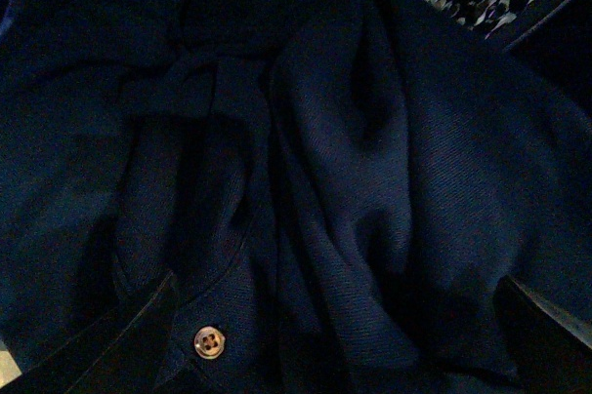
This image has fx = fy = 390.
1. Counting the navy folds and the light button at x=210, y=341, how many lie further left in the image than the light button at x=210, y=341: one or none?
None.
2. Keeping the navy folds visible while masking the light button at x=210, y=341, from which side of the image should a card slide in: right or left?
Left.
